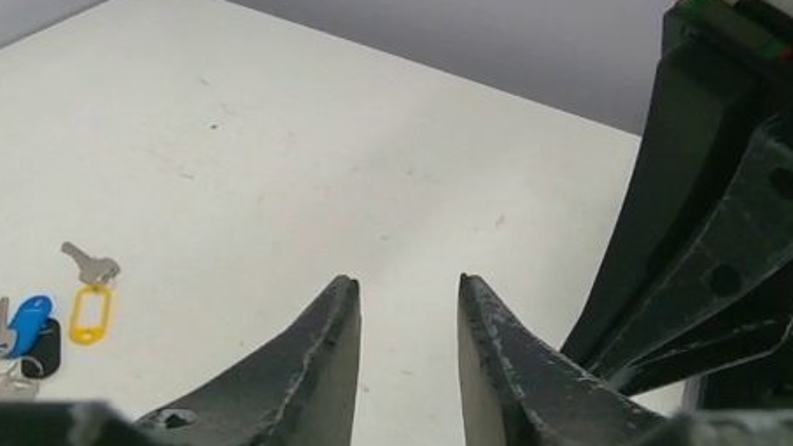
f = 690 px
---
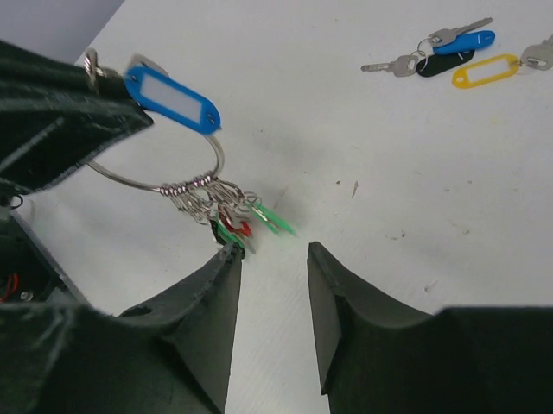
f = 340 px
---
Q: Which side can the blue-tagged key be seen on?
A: left
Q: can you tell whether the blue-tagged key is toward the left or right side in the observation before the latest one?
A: left
